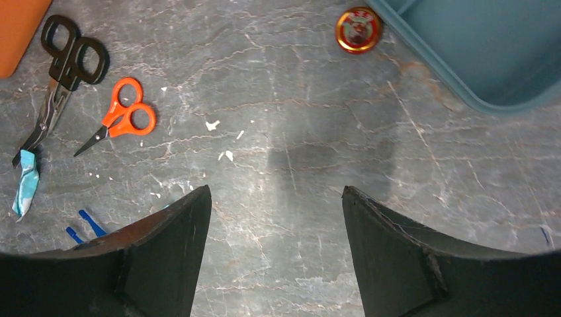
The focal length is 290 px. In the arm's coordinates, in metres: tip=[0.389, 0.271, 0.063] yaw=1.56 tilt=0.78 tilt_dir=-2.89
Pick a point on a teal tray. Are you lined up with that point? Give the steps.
Teal tray: at (485, 42)
Where the gripper would land if it went straight down: (294, 173)
Offset right in the image ≈ 0.108 m
Offset up in the image ≈ 0.080 m
Image right, in the arm's axes = (cos(yaw), sin(yaw)) = (cos(1.56), sin(1.56)) = (0.011, 1.000)
Image up, in the arm's axes = (-sin(yaw), cos(yaw)) = (-1.000, 0.011)
Move = offset right × image right + offset up × image up = 0.108 × (0.011, 1.000) + 0.080 × (-1.000, 0.011) = (-0.079, 0.109) m
New position = tip + move = (0.389, 0.271) + (-0.079, 0.109) = (0.310, 0.380) m
Length of the move = √((-0.079)² + 0.109²) = 0.135 m
Lined up (within 0.02 m)? 0.135 ≥ 0.02, so no
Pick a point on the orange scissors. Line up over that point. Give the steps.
Orange scissors: at (123, 128)
Where the gripper would land if it went straight down: (294, 173)
Offset right in the image ≈ -0.135 m
Offset up in the image ≈ 0.031 m
Image right, in the arm's axes = (cos(yaw), sin(yaw)) = (cos(1.56), sin(1.56)) = (0.011, 1.000)
Image up, in the arm's axes = (-sin(yaw), cos(yaw)) = (-1.000, 0.011)
Move = offset right × image right + offset up × image up = -0.135 × (0.011, 1.000) + 0.031 × (-1.000, 0.011) = (-0.032, -0.135) m
New position = tip + move = (0.389, 0.271) + (-0.032, -0.135) = (0.357, 0.136) m
Length of the move = √((-0.032)² + (-0.135)²) = 0.139 m
Lined up to begin with (within 0.02 m)? 0.139 ≥ 0.02, so no
